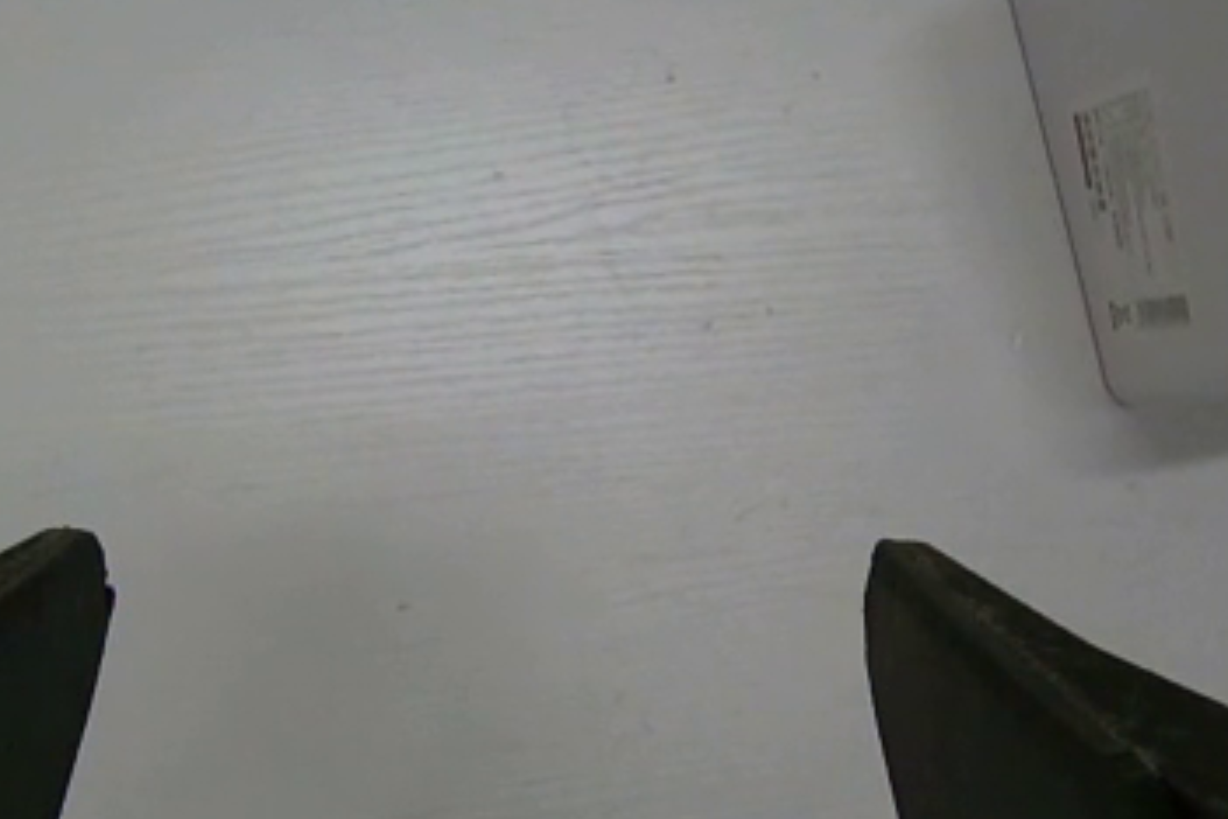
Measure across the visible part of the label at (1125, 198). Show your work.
True size ~ 6.3 cm
Edge pixels: (1107, 98), (1150, 329)
Size in pixels = sqrt((1150 - 1107)**2 + (329 - 98)**2) = 235 px
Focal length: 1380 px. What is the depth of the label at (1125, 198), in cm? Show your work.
Distance = focal length * true size / size in pixels = 1380 * 6.3 / 235 = 37.0 cm
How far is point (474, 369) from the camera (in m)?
0.389
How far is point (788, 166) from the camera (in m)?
0.401
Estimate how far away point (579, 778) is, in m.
0.379
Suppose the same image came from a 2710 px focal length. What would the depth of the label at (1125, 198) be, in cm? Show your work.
Distance = focal length * true size / size in pixels = 2710 * 6.3 / 235 = 72.7 cm
